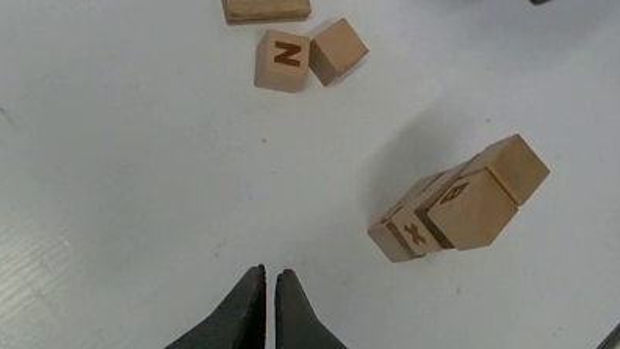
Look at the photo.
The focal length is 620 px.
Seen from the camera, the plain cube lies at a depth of 41.6 cm.
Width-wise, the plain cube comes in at 3.7 cm.
